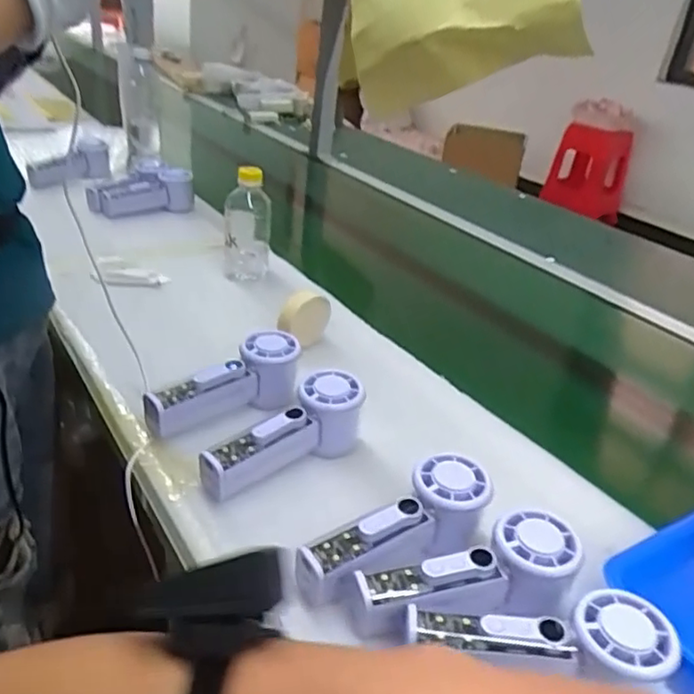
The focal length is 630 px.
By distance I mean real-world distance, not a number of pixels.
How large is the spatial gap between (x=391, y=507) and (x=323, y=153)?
4.003 ft

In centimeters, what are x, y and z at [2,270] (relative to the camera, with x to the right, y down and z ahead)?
(-29.9, -6.6, 54.8)

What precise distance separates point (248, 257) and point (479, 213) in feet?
2.52

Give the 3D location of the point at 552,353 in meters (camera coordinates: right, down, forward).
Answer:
(0.283, 0.009, 0.868)

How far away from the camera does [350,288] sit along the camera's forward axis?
1.27 m

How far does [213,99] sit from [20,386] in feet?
6.62

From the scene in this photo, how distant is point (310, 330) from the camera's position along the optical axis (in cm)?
71.8

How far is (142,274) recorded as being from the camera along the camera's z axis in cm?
81.2

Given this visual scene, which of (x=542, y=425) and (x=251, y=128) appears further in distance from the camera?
(x=251, y=128)

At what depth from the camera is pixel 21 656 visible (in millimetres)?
303

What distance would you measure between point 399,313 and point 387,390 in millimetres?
516

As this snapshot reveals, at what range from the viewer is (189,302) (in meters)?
0.85

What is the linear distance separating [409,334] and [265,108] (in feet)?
3.53

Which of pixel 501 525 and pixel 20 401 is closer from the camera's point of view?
pixel 501 525

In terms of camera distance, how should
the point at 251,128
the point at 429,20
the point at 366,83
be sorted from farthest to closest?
the point at 251,128, the point at 366,83, the point at 429,20

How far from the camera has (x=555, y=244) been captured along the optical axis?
1.36 metres

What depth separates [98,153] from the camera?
120.6cm

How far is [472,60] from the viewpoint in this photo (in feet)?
1.65

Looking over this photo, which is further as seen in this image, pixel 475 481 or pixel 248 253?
pixel 248 253

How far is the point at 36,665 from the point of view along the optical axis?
0.977ft

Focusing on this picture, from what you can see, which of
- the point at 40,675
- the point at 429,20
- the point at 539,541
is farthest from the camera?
the point at 429,20

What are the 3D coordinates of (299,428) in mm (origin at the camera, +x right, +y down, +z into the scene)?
(-39, 67, 521)

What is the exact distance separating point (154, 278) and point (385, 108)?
0.37 metres
